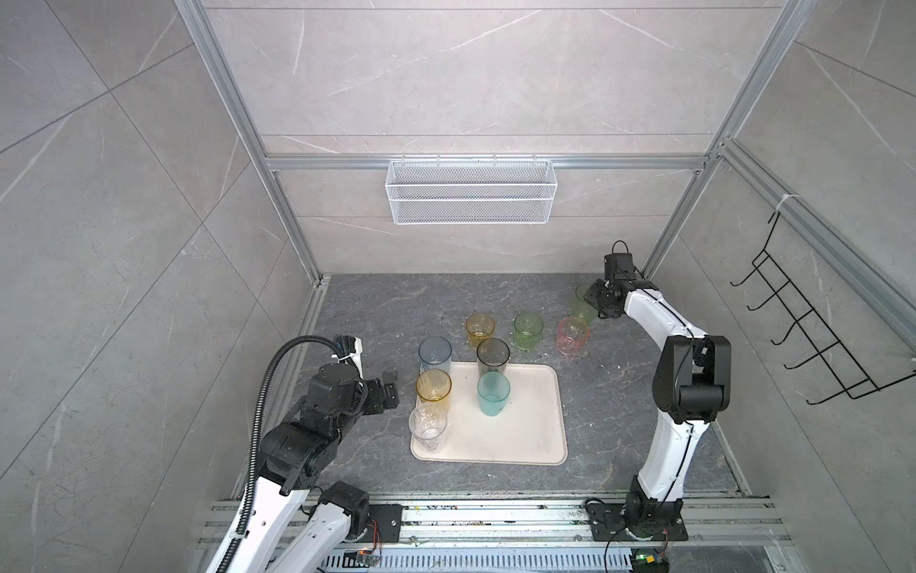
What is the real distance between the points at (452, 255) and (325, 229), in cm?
42.4
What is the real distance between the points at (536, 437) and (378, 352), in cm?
50.7
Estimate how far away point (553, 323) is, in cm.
110.8
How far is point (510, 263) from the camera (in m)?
1.244
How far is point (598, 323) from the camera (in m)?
1.105
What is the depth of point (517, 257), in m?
1.220
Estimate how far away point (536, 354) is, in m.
1.032
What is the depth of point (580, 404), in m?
0.934
